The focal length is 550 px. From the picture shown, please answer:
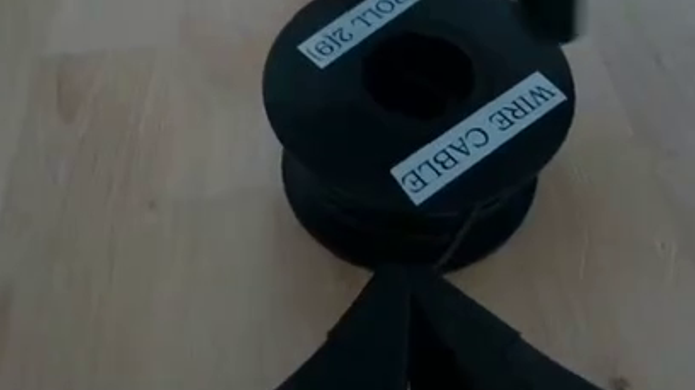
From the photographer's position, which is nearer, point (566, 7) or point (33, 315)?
point (566, 7)

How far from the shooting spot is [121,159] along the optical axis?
152 millimetres

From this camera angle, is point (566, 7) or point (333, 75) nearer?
point (566, 7)

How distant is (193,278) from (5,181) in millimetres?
62

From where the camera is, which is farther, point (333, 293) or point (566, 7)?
point (333, 293)

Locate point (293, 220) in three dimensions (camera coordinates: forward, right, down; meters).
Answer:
(0.140, -0.013, 0.006)

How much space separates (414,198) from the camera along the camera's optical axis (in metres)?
0.105

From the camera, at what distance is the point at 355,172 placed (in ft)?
0.355

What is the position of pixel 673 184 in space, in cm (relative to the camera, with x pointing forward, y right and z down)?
(14.2, 8.4, -0.3)

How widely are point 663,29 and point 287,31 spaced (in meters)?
0.121

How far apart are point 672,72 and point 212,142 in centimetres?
13.5

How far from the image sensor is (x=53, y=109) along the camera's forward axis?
0.162 metres

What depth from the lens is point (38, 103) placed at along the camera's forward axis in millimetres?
164

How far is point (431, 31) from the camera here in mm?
126

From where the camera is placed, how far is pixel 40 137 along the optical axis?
157mm

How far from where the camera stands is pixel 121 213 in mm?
143

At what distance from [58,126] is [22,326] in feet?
0.193

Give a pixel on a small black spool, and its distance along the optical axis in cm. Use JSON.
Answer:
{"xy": [411, 123], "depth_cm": 11.3}
